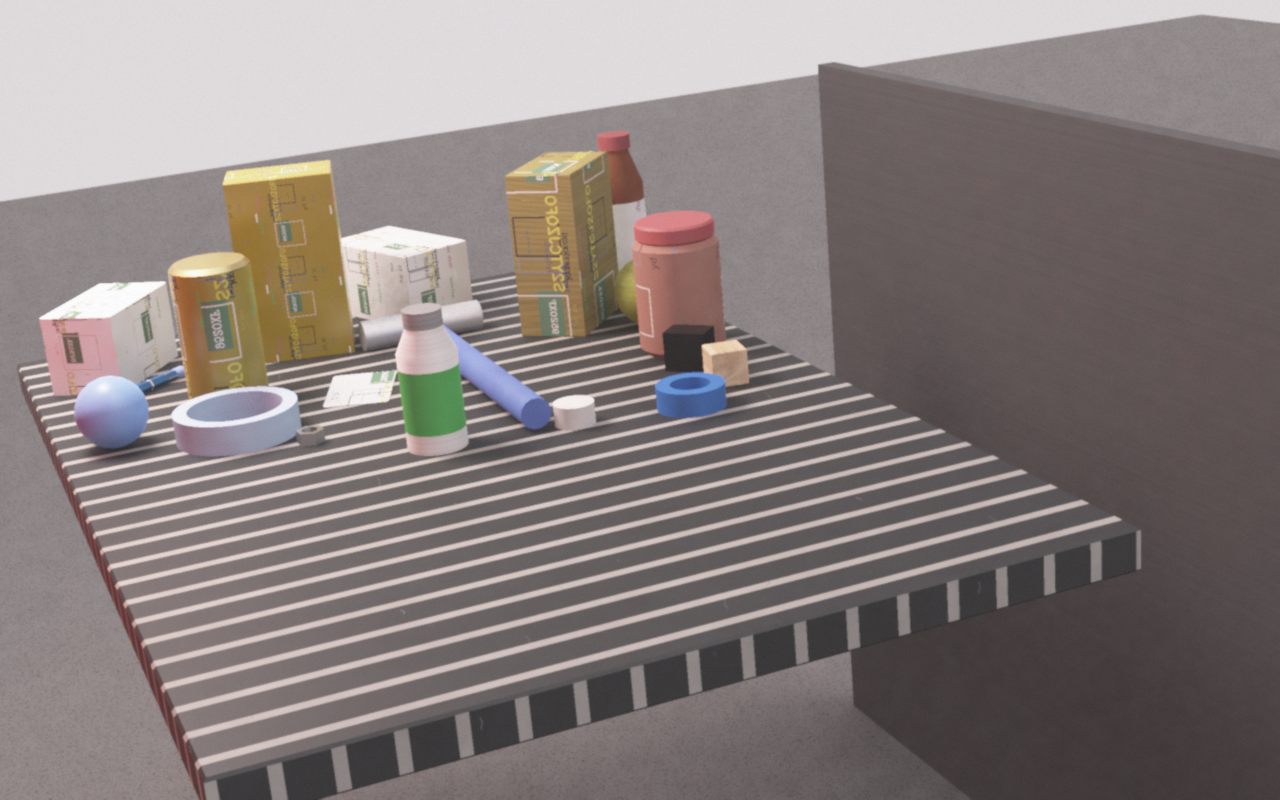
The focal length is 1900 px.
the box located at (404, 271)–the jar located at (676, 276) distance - 0.30 m.
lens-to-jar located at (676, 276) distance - 1.57 m.
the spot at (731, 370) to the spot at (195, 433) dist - 0.42 m.
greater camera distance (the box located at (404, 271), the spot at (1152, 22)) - The spot at (1152, 22).
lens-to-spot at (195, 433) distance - 1.46 m.
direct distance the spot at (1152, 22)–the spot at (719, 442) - 6.45 m.
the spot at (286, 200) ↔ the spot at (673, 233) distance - 0.35 m.
